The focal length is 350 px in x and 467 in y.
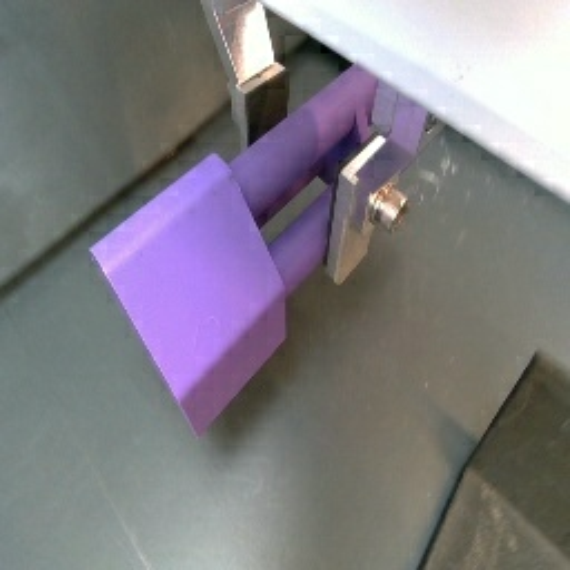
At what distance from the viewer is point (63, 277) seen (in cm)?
19.0

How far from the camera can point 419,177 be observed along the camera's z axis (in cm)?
21.2

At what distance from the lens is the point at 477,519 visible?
12.4 centimetres

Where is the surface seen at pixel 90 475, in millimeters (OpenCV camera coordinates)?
(-78, 59, 143)

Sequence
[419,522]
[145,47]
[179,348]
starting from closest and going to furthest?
1. [179,348]
2. [419,522]
3. [145,47]

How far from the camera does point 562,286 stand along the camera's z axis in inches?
6.84

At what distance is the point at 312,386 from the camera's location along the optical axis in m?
0.157

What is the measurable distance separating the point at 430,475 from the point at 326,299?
7.4cm

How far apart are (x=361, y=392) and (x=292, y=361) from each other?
0.033m

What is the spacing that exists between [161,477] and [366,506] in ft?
0.270

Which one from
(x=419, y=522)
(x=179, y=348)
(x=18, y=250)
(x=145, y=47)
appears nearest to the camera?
(x=179, y=348)

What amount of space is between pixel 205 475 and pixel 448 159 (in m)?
0.196

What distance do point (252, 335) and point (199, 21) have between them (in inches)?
7.14

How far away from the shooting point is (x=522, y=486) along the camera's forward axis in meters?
0.123

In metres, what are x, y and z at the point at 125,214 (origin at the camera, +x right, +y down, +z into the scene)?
(-0.091, -0.033, 0.208)

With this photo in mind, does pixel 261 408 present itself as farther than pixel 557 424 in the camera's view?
Yes

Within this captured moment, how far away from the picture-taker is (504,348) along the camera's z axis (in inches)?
6.31

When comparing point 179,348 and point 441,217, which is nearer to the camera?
point 179,348

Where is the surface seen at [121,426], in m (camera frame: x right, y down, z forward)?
(-0.069, 0.046, 0.152)

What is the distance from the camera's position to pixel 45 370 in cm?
16.5

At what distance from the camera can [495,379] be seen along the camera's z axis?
0.505ft

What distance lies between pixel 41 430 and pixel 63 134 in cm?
11.8
